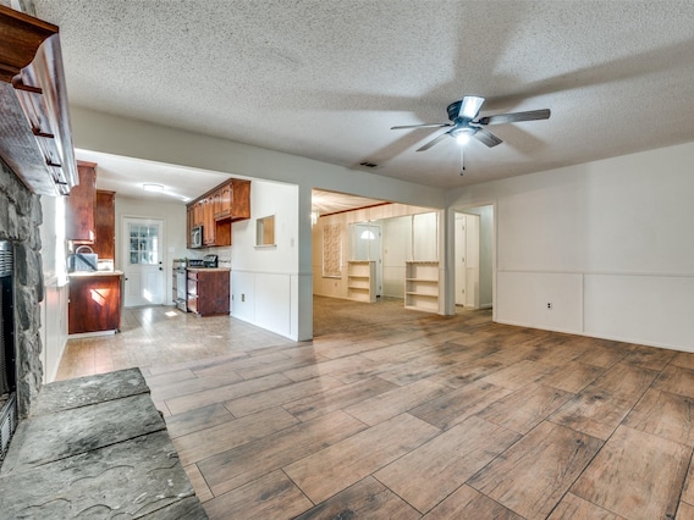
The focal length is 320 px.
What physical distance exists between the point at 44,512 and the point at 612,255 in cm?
539

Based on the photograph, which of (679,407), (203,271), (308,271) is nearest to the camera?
(679,407)

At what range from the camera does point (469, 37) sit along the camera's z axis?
1.86m

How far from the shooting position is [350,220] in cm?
834

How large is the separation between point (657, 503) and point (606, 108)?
9.12 ft

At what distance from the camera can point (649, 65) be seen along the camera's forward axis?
215 centimetres

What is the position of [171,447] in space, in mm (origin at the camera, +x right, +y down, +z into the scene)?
(-647, 689, 1176)

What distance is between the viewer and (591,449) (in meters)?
1.78

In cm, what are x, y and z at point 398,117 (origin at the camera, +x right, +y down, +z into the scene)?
(45, -126, 289)

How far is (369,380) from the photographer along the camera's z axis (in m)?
2.73

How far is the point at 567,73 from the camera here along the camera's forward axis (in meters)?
2.23

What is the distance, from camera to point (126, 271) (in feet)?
22.2

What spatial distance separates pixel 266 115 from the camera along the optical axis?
284cm

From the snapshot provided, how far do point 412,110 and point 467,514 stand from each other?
8.84 ft

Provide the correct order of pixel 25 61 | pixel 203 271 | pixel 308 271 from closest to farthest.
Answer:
1. pixel 25 61
2. pixel 308 271
3. pixel 203 271

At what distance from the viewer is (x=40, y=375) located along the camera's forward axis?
70.9 inches

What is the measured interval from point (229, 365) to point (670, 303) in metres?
4.89

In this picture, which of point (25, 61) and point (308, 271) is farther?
point (308, 271)

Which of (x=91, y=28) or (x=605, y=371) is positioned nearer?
(x=91, y=28)

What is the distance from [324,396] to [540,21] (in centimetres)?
267

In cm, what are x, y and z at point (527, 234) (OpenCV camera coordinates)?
(272, -38, 496)

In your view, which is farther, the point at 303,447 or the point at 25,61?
the point at 303,447

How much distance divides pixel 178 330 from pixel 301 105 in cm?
360
